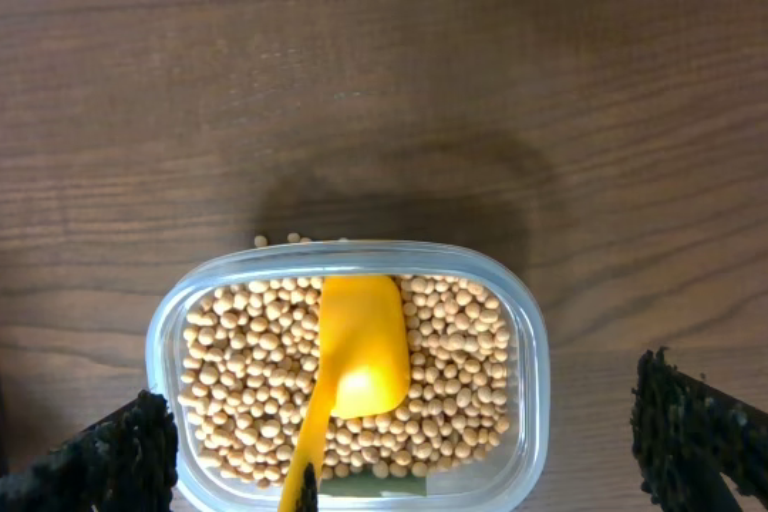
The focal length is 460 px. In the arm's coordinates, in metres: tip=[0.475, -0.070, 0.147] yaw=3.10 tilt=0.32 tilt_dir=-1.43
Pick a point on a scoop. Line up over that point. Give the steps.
Scoop: pixel (364, 354)
Spot straight below the gripper: (401, 307)
Gap right in the picture ≈ -0.013 m
Gap up in the picture ≈ -0.015 m
Picture right, in the arm's axes = (cos(yaw), sin(yaw)) = (cos(3.10), sin(3.10)) = (-0.999, 0.042)
Picture up, in the arm's axes = (-sin(yaw), cos(yaw)) = (-0.042, -0.999)
Move = gap right * picture right + gap up * picture up = -0.013 * (-0.999, 0.042) + (-0.015) * (-0.042, -0.999) = (0.014, 0.014) m
Target = tip + move = (0.475, -0.070) + (0.014, 0.014) = (0.489, -0.056) m
Length of the move = sqrt(0.014^2 + 0.014^2) = 0.01980 m
Already lined up (within 0.02 m)? 0.01980 < 0.02, so yes
